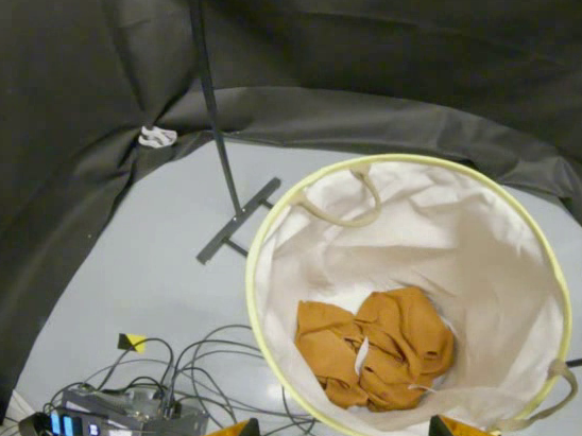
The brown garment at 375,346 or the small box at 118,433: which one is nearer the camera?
small box

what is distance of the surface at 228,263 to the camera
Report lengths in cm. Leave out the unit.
70.0

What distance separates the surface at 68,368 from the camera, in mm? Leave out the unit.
594

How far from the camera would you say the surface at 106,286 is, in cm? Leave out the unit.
69.7

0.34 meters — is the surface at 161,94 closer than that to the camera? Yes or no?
no

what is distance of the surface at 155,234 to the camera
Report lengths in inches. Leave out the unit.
29.6

